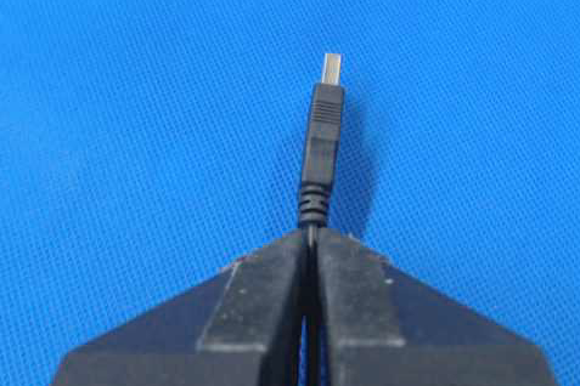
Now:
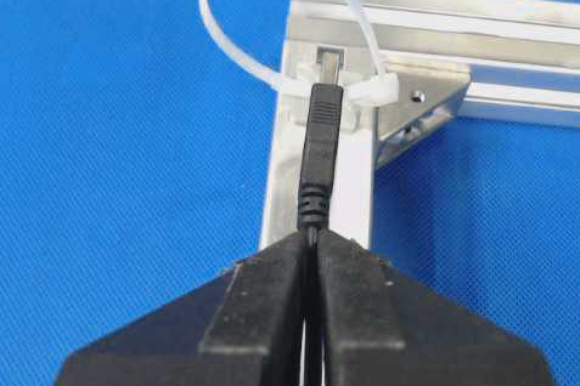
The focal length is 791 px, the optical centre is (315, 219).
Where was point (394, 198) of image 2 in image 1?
out of view
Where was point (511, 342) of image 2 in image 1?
on the gripper
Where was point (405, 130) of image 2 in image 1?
out of view
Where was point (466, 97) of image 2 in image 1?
out of view
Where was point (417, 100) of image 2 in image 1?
out of view
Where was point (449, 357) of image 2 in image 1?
on the gripper
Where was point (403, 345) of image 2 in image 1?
on the gripper
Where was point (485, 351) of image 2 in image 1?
on the gripper
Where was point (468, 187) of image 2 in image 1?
out of view
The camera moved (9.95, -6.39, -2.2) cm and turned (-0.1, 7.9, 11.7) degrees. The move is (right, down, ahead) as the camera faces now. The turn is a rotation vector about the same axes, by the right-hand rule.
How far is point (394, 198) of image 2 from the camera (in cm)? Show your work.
Match in image 1: out of view, so can't triangulate
Depth ~ 22.9 cm
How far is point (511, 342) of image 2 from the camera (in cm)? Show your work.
Match in image 1: it moves with the camera, so can't triangulate
Depth ~ 9.7 cm
